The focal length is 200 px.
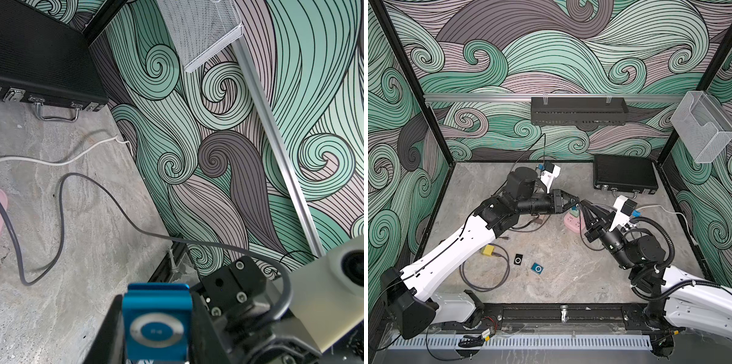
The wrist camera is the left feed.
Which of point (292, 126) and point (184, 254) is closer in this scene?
point (292, 126)

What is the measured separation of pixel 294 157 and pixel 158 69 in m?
0.465

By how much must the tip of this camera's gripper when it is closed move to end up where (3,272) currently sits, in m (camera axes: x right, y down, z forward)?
(-0.271, 0.082, 0.193)

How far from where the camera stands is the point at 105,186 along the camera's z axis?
1.744ft

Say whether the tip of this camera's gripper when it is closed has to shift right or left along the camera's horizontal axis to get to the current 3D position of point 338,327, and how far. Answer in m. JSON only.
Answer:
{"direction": "right", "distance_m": 0.113}

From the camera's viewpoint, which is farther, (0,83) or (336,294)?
(0,83)

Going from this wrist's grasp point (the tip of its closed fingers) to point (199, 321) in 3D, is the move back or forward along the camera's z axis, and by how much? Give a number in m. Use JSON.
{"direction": "back", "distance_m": 0.018}

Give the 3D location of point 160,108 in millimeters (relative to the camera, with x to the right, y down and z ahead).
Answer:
(-74, -227, 673)

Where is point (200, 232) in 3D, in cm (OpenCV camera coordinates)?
(6.3, 17.5, 75.7)

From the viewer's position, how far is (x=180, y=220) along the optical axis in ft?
2.520

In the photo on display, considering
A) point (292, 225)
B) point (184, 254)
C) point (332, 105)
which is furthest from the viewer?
point (184, 254)

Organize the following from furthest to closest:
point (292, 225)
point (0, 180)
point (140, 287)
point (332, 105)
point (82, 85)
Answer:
point (292, 225) > point (332, 105) > point (82, 85) > point (0, 180) > point (140, 287)

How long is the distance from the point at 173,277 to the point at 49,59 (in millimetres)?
633

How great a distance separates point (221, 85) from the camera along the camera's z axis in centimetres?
60.2

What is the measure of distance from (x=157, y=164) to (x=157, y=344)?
0.663 metres

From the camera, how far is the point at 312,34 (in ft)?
1.696

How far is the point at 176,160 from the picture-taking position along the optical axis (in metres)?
0.709

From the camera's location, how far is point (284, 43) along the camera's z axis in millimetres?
536

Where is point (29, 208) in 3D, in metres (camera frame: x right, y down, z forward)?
(-0.287, 0.047, 0.350)

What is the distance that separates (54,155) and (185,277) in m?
0.542

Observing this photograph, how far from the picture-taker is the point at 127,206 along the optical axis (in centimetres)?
58.0

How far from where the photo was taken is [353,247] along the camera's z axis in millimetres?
160

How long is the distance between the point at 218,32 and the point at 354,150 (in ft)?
1.378

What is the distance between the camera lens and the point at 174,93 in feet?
2.125

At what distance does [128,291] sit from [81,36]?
68.3 centimetres

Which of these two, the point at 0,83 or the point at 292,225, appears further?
the point at 292,225

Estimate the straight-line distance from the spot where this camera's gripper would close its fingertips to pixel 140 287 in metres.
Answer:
0.011
